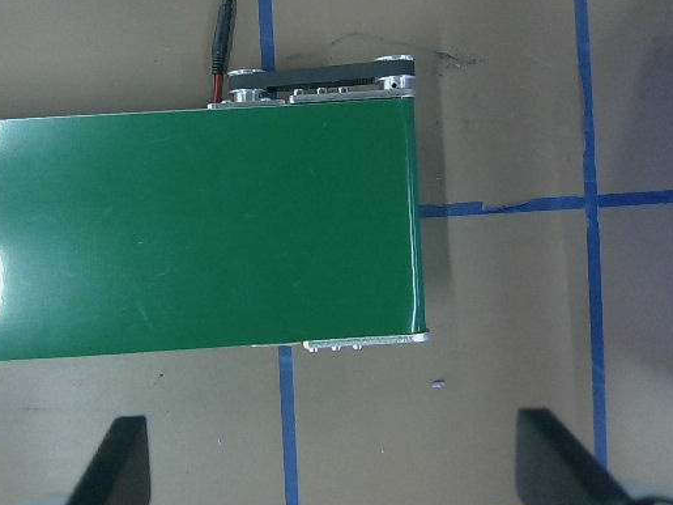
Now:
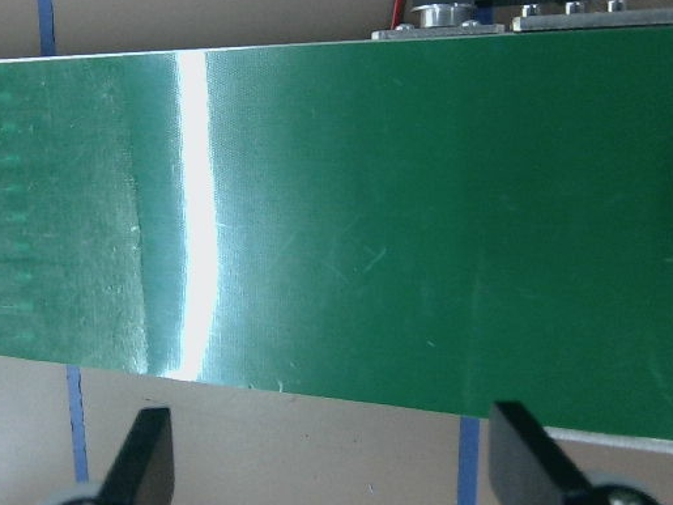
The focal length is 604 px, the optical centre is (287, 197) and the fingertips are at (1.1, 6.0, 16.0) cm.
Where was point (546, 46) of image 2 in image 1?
[308, 111]
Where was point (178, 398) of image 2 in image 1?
[56, 401]
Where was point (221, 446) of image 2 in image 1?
[95, 437]
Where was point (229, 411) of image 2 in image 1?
[101, 405]
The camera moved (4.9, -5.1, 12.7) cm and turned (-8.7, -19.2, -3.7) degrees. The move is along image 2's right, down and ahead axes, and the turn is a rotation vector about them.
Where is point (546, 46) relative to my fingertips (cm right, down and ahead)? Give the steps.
Match in image 1: (308, 111)
Lens distortion: small
With the camera's turn undone = (308, 111) rotated by (8.7, 19.2, 3.7) degrees = (536, 12)
Parallax in y = 12 - 46 = -34 px
Pixels from centre = 12 - 197 = -185 px
Depth = (focal length · move down - pixels from centre · move ahead) / parallax = (604 · (-5.1) - (-185) · 12.7) / (-34) = (-3080.4 - (-2349.5)) / (-34) = -730.9 / (-34) = 21.5 cm
Right of the camera = (x - centre x) · depth / focal length = (546 - 287) · 21.5 / 604 = 9.2 cm
Down from the camera = (y - centre y) · depth / focal length = (46 - 197) · 21.5 / 604 = -5.4 cm
From the fingertips = (right, down, depth) - fingertips = (9.2, -5.4, 21.5) - (1.1, 6.0, 16.0) = (8.1, -11.4, 5.5) cm
Between the fingers? no
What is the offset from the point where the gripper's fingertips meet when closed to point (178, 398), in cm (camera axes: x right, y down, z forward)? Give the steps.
Match in image 1: (56, 401)
Lens distortion: small
With the camera's turn undone = (56, 401) rotated by (8.7, 19.2, 3.7) degrees = (265, 285)
Parallax in y = 285 - 398 = -113 px
Pixels from centre = 285 - 197 = 88 px
Depth = (focal length · move down - pixels from centre · move ahead) / parallax = (604 · (-5.1) - 88 · 12.7) / (-113) = (-3080.4 - 1117.6) / (-113) = -4198 / (-113) = 37.2 cm
Right of the camera = (x - centre x) · depth / focal length = (178 - 287) · 37.2 / 604 = -6.7 cm
Down from the camera = (y - centre y) · depth / focal length = (398 - 197) · 37.2 / 604 = 12.4 cm
From the fingertips = (right, down, depth) - fingertips = (-6.7, 12.4, 37.2) - (1.1, 6.0, 16.0) = (-7.8, 6.4, 21.2) cm
Between the fingers? no
